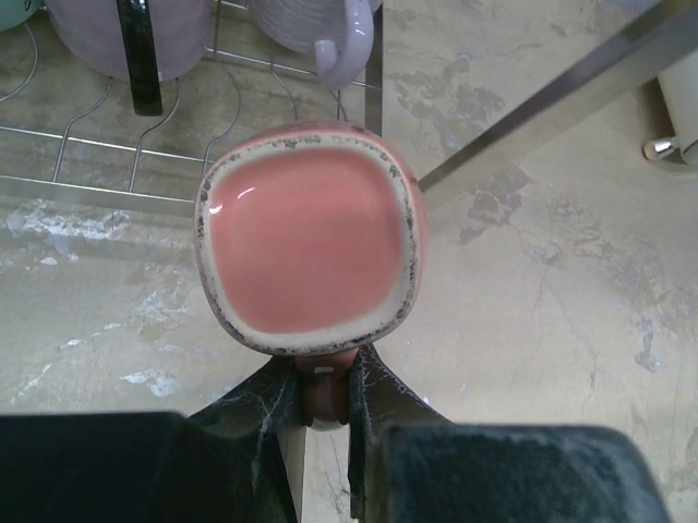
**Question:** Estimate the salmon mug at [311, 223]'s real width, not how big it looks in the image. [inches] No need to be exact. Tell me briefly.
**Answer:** The width across the salmon mug at [311, 223] works out to 2 inches.

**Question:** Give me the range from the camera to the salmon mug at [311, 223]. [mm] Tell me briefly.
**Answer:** From the lens, the salmon mug at [311, 223] is about 84 millimetres away.

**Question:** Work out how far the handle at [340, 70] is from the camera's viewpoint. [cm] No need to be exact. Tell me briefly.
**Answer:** The z-distance from the camera to the handle at [340, 70] is 26 centimetres.

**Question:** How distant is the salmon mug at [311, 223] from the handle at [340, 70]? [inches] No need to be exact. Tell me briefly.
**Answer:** Straight-line distance, the handle at [340, 70] to the salmon mug at [311, 223]: 8 inches.

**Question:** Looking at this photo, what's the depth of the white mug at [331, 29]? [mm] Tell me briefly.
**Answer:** From the viewpoint of this photo, the white mug at [331, 29] is 271 millimetres away.

